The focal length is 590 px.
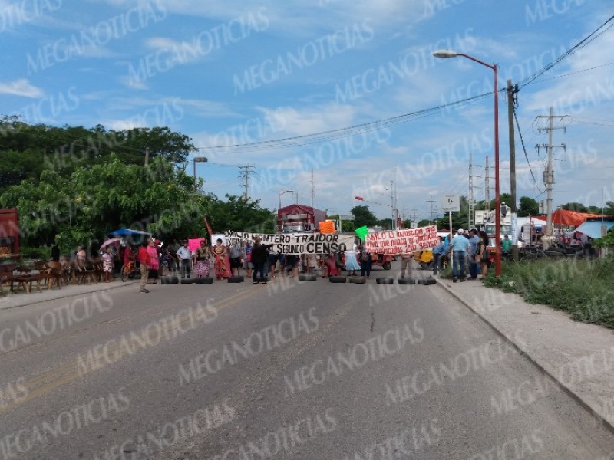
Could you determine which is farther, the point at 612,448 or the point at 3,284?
the point at 3,284

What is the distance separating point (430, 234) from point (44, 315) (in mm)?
13658

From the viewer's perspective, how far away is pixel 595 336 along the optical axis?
9.44 metres

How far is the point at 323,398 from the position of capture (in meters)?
6.17

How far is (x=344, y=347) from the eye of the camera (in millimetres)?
8805

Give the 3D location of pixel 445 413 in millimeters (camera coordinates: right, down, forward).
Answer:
(1342, 1780, 5707)

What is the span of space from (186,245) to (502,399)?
1971 centimetres

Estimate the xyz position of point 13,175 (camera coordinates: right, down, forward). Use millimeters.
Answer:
(-23086, -4316, 46344)

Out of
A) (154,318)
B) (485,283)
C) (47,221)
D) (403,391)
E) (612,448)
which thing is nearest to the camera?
(612,448)

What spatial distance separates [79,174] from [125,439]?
84.4 ft

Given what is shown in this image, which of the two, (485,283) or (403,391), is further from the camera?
(485,283)

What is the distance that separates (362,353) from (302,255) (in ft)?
54.8

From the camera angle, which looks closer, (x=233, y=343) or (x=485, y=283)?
(x=233, y=343)

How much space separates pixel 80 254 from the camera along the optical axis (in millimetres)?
22891

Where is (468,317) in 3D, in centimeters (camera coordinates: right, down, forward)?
(338, 182, 1234)

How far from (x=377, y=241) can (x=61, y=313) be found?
41.0 ft

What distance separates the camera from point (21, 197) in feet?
90.7

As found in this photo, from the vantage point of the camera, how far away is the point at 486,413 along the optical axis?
5719 mm

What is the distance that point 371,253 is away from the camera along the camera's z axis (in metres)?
23.3

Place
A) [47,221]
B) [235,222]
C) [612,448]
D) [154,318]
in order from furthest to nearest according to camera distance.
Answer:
1. [235,222]
2. [47,221]
3. [154,318]
4. [612,448]

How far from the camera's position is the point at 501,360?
808 cm

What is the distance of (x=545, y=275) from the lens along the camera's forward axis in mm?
16281

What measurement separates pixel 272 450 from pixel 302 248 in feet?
62.5
